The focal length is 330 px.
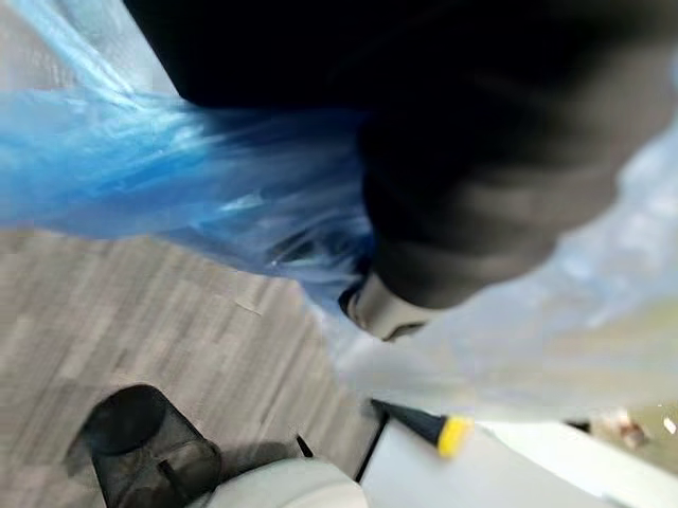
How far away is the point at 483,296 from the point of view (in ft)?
0.526

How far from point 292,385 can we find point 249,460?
26.7cm

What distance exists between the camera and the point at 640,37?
0.037 meters

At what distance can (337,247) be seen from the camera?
109mm

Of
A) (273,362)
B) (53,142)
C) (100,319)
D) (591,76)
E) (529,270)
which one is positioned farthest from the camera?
(273,362)

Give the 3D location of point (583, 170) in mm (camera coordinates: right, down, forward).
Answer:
(35, -15, 49)

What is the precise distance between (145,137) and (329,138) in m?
0.053

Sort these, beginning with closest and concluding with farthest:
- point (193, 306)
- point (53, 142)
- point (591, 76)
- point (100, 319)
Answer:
point (591, 76) → point (53, 142) → point (100, 319) → point (193, 306)

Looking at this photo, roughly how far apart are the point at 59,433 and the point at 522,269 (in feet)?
2.927

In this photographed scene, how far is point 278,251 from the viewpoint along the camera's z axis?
11.4 cm

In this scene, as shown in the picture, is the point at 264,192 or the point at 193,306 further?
the point at 193,306

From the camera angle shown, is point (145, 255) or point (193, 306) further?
point (193, 306)

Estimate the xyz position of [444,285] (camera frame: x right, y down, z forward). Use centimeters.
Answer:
(2.1, 0.3, 7.1)

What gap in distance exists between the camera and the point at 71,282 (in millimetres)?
588

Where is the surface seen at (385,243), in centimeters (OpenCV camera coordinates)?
(0.9, -0.6, 7.2)

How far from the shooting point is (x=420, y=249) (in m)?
0.066

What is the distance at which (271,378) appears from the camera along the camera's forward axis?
3.378 ft

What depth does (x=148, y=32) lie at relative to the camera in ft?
0.246

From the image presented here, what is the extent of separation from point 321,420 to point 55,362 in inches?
37.85

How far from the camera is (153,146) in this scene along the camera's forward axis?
0.097m

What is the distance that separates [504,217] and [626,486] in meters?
1.935

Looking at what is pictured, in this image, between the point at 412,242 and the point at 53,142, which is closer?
the point at 412,242

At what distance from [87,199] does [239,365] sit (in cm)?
88.5
